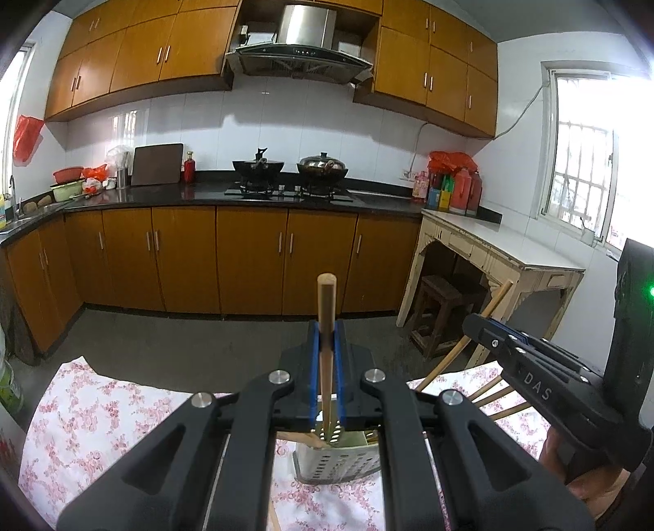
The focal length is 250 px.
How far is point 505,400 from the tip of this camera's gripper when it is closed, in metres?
0.53

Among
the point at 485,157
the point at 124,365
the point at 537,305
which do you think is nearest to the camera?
the point at 124,365

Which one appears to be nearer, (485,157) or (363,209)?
(363,209)

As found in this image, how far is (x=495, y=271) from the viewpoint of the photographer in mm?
837

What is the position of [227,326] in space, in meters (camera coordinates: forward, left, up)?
(1.421, 0.601, -0.364)

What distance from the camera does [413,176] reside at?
189.4 cm

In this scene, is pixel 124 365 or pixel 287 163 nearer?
pixel 124 365

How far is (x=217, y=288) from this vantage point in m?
1.36

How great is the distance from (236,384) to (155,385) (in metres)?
0.41

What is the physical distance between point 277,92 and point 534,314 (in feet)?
7.74

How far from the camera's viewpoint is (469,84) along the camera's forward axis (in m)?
1.27

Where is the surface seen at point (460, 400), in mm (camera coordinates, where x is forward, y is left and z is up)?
(64, -43, -43)

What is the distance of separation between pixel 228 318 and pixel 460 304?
1.38 metres

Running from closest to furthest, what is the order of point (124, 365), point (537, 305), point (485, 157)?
point (124, 365) < point (537, 305) < point (485, 157)

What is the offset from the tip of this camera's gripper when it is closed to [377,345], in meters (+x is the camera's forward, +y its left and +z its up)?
(1.305, -0.306, -0.438)

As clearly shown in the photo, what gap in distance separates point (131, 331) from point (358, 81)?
87.52 inches

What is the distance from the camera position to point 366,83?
1302 mm

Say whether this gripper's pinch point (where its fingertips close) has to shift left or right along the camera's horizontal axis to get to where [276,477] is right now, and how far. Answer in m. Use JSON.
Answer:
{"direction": "left", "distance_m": 0.067}

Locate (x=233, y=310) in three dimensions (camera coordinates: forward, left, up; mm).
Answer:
(1450, 568, -265)

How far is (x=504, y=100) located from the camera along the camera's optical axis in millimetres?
1284

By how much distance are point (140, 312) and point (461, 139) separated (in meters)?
2.92

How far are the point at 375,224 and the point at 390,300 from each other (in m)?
0.56

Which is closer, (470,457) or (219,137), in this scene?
(470,457)

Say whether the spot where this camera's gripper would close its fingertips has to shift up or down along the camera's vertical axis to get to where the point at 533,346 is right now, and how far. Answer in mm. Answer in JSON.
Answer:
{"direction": "down", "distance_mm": 27}

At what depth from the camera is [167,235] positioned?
1.16 m

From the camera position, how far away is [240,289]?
139.8 cm

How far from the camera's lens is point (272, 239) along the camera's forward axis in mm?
1307
